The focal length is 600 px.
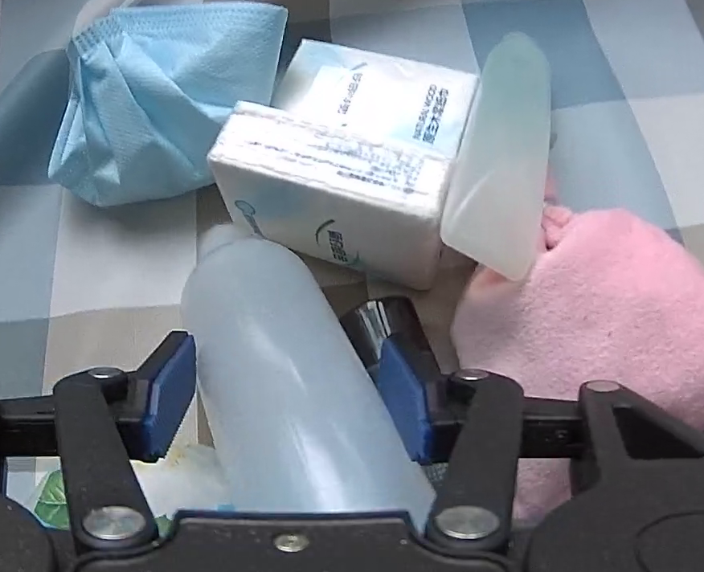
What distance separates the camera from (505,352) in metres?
0.155

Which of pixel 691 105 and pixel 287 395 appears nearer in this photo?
pixel 287 395

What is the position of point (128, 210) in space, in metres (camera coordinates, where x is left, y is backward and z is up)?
(0.089, -0.227, 0.029)

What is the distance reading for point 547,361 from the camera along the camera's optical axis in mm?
145

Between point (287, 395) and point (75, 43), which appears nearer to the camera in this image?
point (287, 395)

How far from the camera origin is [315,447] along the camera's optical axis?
0.113 meters

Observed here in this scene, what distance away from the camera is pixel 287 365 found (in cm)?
13.1

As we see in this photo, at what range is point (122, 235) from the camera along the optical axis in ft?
0.734

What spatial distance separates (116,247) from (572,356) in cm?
17.0

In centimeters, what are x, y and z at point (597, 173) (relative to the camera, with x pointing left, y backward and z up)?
(-9.8, -22.0, 4.2)

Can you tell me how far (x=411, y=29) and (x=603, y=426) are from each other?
21.2 cm

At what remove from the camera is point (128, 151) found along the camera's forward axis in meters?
0.197

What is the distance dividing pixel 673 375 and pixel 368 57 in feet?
0.507

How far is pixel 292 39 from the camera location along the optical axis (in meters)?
0.243

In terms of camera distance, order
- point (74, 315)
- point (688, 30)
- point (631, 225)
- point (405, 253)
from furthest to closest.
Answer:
point (688, 30), point (74, 315), point (405, 253), point (631, 225)

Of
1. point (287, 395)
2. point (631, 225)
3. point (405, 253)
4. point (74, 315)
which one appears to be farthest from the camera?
point (74, 315)

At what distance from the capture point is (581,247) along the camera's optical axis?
15.0 centimetres

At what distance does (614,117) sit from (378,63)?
0.104 metres

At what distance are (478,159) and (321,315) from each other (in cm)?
6.3

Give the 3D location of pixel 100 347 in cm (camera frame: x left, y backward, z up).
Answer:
(9.2, -20.7, -2.5)

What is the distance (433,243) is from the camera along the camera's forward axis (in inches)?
6.80

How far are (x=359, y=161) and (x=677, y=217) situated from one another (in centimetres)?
13.3
